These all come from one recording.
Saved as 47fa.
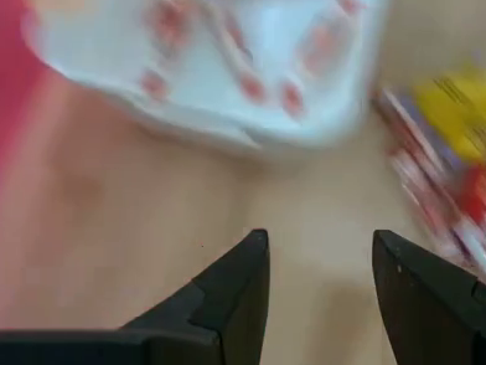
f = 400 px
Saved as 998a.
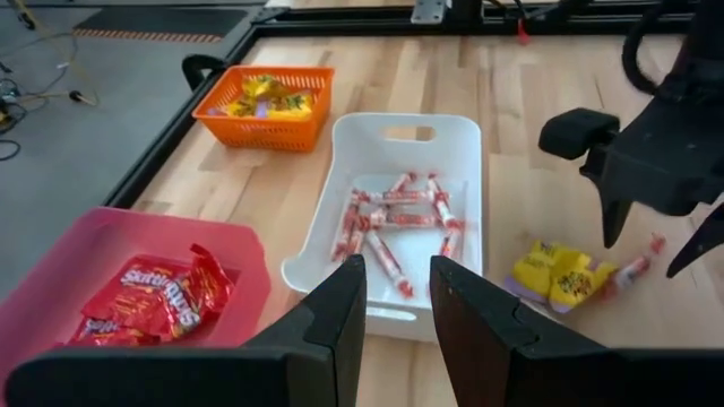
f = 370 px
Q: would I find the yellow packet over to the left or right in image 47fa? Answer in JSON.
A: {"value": "right"}
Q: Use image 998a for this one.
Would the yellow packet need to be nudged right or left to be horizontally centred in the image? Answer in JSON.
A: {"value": "left"}
